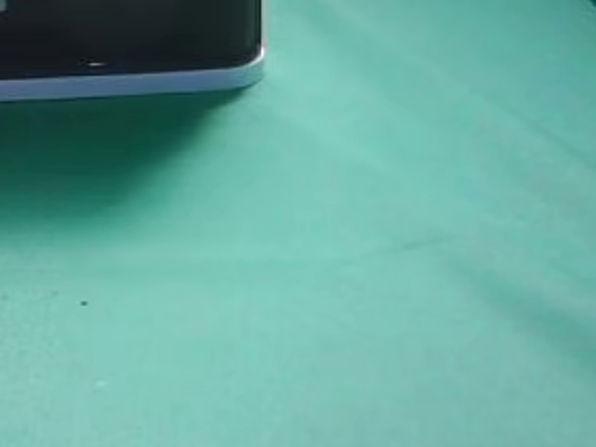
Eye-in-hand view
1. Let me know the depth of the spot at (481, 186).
About 42.3 cm.
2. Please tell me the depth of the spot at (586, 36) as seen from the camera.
The spot at (586, 36) sits about 52.5 cm away.
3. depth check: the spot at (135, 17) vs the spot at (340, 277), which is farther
The more distant is the spot at (135, 17).
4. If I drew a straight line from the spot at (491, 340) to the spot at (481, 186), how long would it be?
Straight line: 9.1 cm.
